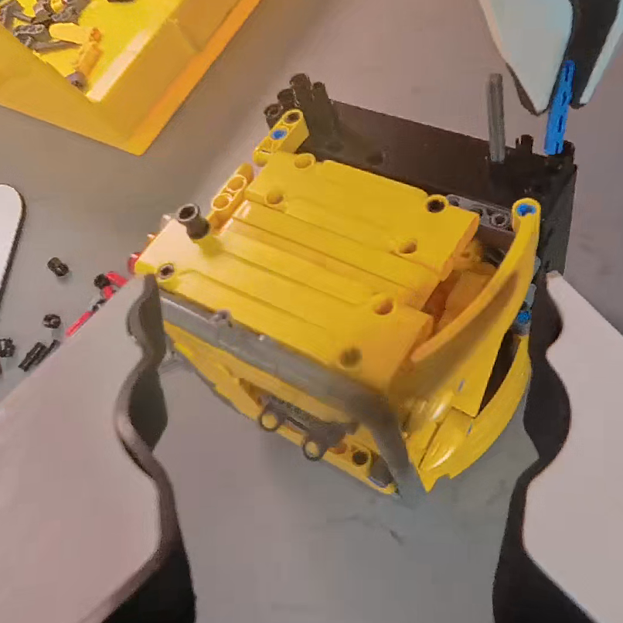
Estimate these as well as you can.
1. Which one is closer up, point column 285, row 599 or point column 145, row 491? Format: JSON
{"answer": "point column 145, row 491"}
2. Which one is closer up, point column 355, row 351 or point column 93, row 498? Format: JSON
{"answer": "point column 93, row 498"}
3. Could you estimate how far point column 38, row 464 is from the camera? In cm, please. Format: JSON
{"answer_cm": 8.5}
